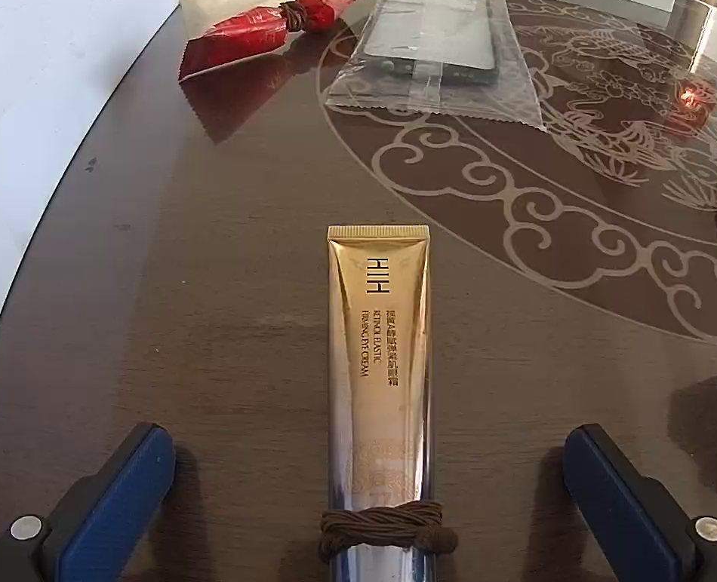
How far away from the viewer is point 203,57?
216 millimetres

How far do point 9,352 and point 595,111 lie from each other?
0.950ft

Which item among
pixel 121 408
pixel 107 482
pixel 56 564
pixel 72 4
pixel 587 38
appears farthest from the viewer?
pixel 587 38

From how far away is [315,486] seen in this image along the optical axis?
112mm

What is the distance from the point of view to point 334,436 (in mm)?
106

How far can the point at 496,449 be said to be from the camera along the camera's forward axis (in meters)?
0.12

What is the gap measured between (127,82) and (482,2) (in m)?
0.24

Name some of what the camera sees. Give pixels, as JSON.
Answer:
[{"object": "brown cord", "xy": [385, 532]}]

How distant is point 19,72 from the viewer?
14.1 centimetres

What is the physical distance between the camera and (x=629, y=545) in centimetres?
7.0

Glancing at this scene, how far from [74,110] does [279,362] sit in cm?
17.6

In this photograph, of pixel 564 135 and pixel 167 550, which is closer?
pixel 167 550

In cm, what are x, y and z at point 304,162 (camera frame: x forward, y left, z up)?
(18.4, 2.2, 5.3)

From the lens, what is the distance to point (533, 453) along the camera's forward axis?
0.11 m

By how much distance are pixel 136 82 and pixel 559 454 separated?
0.931ft

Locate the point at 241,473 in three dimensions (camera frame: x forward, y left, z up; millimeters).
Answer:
(114, 31, -48)

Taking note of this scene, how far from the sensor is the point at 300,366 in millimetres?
132

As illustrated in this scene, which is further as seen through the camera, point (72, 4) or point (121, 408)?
point (72, 4)
